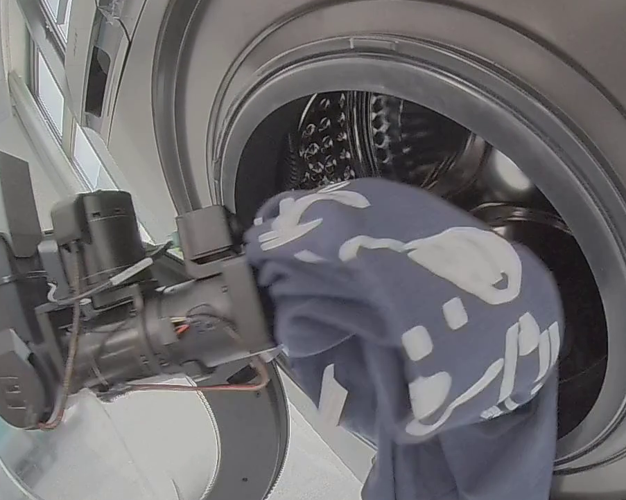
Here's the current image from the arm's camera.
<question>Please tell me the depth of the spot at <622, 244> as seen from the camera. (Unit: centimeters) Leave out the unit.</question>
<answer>10.1</answer>
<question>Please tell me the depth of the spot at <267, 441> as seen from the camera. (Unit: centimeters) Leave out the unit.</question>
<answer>38.1</answer>
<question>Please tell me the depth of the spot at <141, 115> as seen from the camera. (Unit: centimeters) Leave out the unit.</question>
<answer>30.0</answer>
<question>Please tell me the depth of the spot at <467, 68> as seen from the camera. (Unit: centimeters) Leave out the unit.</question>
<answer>11.7</answer>
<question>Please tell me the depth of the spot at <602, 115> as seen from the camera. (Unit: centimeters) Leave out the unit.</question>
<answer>9.1</answer>
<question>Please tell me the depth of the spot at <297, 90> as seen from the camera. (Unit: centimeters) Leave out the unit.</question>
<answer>17.6</answer>
